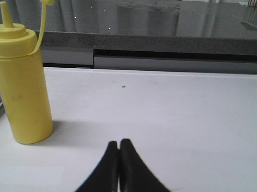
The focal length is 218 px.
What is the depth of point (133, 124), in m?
0.390
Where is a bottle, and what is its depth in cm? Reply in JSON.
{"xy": [21, 84], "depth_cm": 29.0}
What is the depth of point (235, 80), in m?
0.543
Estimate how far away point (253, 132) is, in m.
0.379
